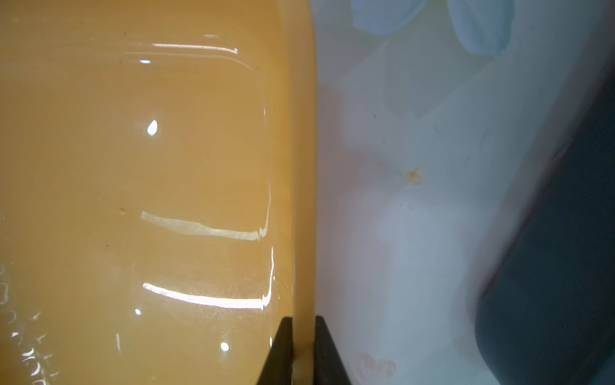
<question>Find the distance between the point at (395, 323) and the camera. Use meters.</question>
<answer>approx. 0.16 m</answer>
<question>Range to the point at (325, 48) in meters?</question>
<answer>approx. 0.12 m</answer>
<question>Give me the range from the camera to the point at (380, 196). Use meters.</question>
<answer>approx. 0.14 m</answer>
